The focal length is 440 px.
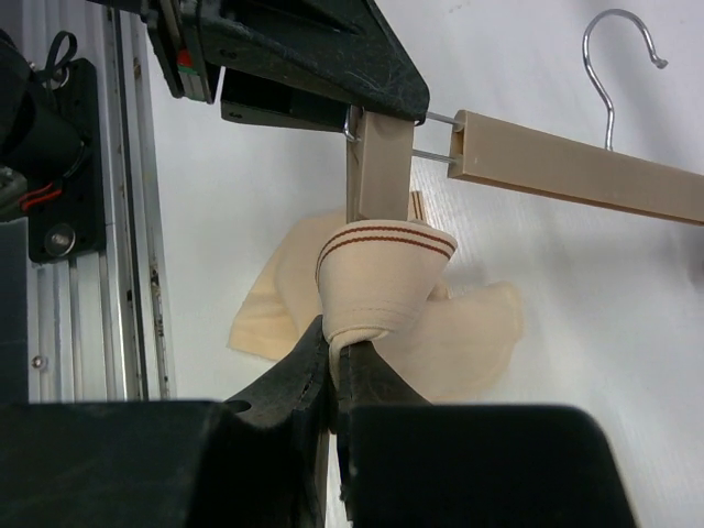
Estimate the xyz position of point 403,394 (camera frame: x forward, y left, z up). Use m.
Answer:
(0.080, -0.009, -0.023)

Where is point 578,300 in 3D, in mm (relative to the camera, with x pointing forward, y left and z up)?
(305, -158, -24)

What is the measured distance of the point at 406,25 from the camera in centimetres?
37.7

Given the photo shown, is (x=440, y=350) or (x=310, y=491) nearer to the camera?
(x=310, y=491)

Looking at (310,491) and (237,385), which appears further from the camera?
(237,385)

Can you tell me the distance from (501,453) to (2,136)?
0.391 m

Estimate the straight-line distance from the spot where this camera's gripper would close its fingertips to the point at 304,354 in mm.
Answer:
46

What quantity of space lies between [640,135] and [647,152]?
0.046ft

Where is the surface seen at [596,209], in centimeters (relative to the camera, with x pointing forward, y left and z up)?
(32.0, -18.0, 4.3)

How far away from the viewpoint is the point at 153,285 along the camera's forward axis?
0.361 m

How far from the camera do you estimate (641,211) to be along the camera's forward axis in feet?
0.751

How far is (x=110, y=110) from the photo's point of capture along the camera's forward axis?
16.02 inches

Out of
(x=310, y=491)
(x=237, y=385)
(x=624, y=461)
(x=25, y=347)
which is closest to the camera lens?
(x=310, y=491)

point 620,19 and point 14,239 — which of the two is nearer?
point 620,19

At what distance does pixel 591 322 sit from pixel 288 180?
25.3cm

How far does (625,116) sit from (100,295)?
0.448 m

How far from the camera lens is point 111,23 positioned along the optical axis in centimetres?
43.9

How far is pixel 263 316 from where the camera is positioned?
1.110 ft

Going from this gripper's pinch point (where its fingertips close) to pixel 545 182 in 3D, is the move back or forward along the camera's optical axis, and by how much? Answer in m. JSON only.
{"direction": "forward", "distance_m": 0.050}

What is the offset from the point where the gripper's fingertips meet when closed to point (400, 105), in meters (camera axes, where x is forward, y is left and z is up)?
(0.003, -0.022, 0.076)

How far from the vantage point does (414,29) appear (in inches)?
14.75

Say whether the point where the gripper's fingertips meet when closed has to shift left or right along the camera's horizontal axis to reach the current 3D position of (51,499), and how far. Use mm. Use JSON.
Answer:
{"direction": "left", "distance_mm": 16}

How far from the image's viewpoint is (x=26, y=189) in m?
0.392

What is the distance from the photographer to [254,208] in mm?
361

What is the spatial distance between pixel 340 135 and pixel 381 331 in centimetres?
27.1

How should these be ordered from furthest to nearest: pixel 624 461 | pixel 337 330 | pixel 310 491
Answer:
pixel 624 461
pixel 337 330
pixel 310 491

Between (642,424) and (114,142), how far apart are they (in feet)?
1.576
